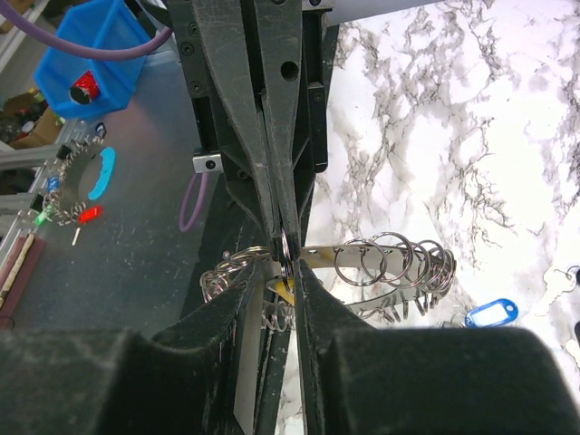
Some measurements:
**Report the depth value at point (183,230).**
Estimated at 52.6 centimetres.

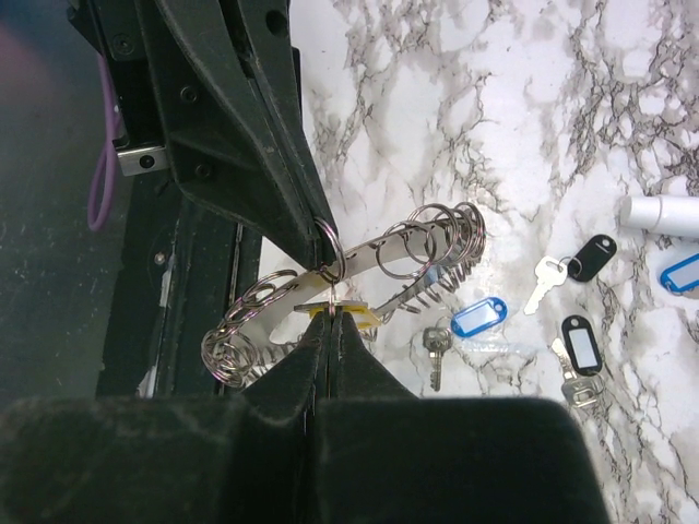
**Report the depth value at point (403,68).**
Estimated at 44.2 centimetres.

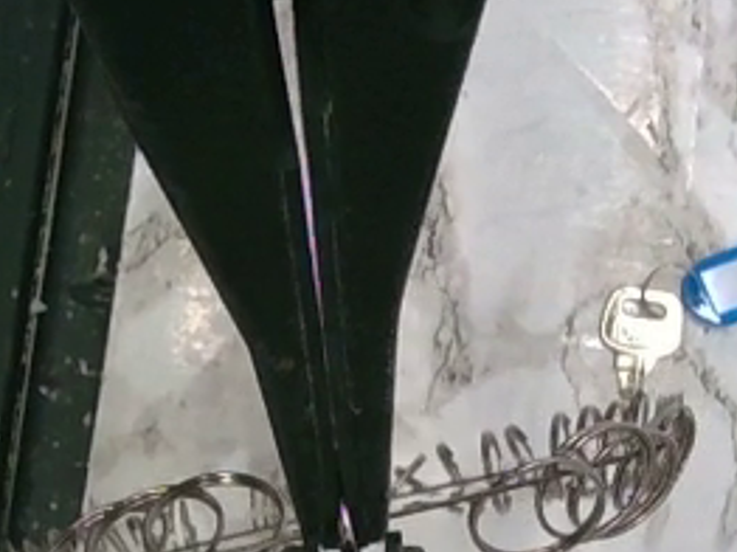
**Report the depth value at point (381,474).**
Estimated at 14.3 centimetres.

